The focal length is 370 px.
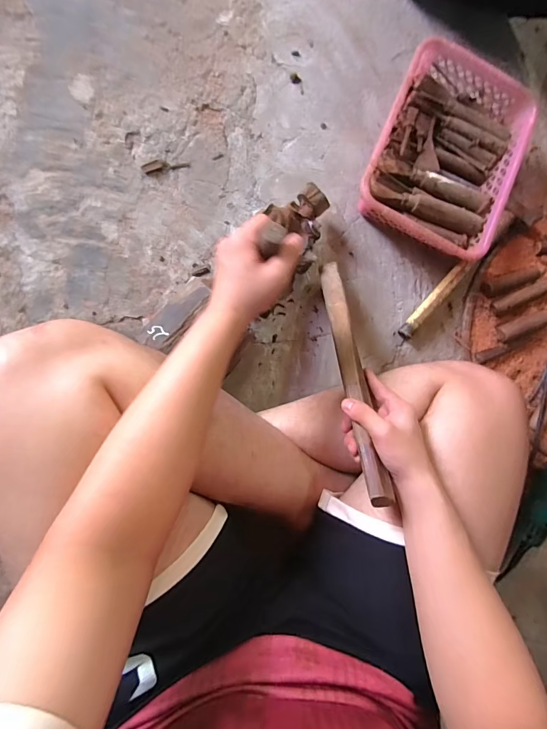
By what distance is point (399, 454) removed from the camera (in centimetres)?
39.1

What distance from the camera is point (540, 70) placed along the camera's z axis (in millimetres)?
642

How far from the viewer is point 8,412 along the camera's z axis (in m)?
0.31

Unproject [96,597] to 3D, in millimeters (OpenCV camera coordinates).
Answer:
(-117, 154, 256)

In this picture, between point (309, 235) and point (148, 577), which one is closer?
point (148, 577)

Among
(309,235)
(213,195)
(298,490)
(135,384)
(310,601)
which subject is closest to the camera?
(135,384)

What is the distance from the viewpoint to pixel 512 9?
568 mm

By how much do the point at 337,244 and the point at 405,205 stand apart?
120 millimetres

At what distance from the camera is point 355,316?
0.63 metres

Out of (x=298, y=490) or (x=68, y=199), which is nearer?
(x=298, y=490)

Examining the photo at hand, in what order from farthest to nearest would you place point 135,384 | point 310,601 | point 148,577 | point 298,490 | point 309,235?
point 309,235 → point 298,490 → point 310,601 → point 135,384 → point 148,577

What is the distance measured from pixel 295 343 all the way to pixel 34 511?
1.331 feet

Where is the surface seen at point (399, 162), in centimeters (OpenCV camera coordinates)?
(20.5, -33.0, 58.3)

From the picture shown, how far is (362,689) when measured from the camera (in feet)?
1.17

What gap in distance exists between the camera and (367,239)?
0.62 meters

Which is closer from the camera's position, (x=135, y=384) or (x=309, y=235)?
(x=135, y=384)

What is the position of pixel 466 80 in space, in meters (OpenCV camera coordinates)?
(0.315, -0.463, 0.575)

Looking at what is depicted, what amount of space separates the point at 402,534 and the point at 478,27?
824 mm

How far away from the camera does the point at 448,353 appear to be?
0.64 m

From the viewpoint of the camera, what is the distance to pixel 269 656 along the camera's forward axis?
1.187ft

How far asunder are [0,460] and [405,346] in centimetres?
56.8

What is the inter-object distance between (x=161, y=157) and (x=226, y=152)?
106 mm

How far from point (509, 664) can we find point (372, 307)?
465mm
